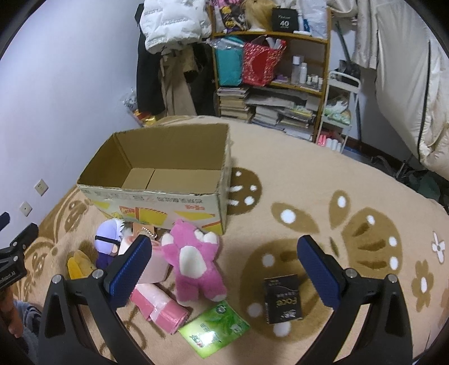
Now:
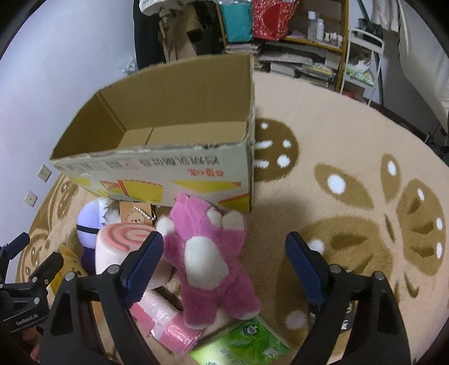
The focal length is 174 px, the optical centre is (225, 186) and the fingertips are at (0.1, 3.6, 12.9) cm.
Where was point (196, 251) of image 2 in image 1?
[186, 255]
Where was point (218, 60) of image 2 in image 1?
[205, 127]
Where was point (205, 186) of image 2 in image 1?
[193, 215]
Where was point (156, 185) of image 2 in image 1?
[162, 213]
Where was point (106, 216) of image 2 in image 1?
[122, 231]
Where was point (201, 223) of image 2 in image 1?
[190, 238]
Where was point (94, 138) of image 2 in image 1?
[109, 172]
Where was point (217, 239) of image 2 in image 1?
[200, 248]
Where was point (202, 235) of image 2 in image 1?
[191, 245]
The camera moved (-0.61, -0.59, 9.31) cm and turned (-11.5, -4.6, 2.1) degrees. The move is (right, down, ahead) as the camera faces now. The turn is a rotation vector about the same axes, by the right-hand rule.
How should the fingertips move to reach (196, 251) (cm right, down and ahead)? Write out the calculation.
Same point in image 1: (186, 255)
Lens distortion: too large to triangulate
Depth ~ 12.8 cm
Right of the camera ~ -2.2 cm
Down from the camera ~ 5.1 cm
From the fingertips = (right, down, depth) - fingertips = (-2.2, 5.1, 12.8) - (0.1, 3.6, 12.9) = (-2.3, 1.5, -0.1) cm
Between the fingers? maybe
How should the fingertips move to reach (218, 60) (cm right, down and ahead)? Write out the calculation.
Same point in image 1: (205, 127)
Lens distortion: too large to triangulate
Depth ~ 16.1 cm
Right of the camera ~ -0.7 cm
Down from the camera ~ -14.5 cm
From the fingertips = (right, down, depth) - fingertips = (-0.7, -14.5, 16.1) - (0.1, 3.6, 12.9) = (-0.8, -18.1, 3.2) cm
Between the fingers? no
